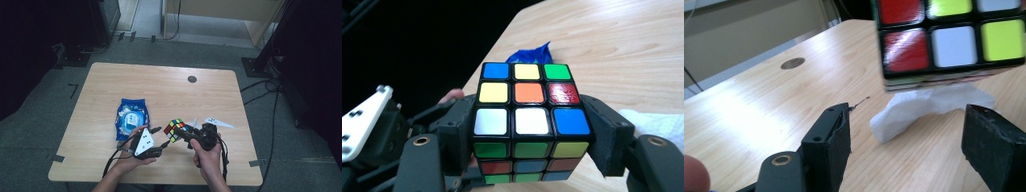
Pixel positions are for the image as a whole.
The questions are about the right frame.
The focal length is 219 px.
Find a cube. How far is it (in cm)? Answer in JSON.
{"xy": [951, 38], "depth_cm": 8.1}
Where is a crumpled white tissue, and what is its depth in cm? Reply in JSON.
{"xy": [923, 107], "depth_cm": 24.8}
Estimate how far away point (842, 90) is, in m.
0.323
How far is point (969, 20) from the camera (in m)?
0.080
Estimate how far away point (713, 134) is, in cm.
28.9
